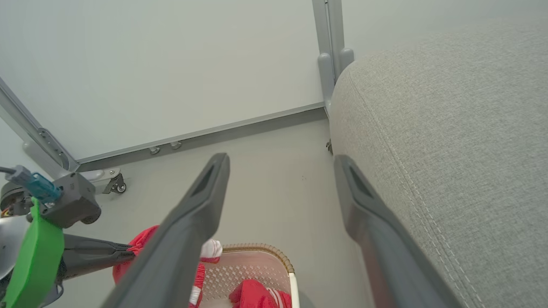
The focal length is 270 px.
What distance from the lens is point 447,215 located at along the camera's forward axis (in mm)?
208

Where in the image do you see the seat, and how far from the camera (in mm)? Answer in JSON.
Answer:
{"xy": [492, 161], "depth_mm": 213}

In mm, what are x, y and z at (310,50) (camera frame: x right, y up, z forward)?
(108, 304, 757)

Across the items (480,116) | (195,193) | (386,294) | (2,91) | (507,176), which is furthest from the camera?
(2,91)

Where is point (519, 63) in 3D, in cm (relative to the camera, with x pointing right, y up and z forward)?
(27.6, 10.2, 28.3)

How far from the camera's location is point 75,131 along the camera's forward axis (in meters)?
0.889

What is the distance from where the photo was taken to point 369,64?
0.416 m

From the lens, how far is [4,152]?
0.697 metres

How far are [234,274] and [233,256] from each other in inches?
2.04

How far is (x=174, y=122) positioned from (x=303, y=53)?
48.5 cm

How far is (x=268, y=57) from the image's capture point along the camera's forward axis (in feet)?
2.504

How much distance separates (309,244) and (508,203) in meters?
0.439

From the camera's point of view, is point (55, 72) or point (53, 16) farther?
point (55, 72)

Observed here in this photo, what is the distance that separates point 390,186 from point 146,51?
74.7cm

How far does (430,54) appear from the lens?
362 mm

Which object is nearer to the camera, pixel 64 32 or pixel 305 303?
pixel 305 303

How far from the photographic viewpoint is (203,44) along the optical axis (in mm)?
731

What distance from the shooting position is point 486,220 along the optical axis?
189 millimetres
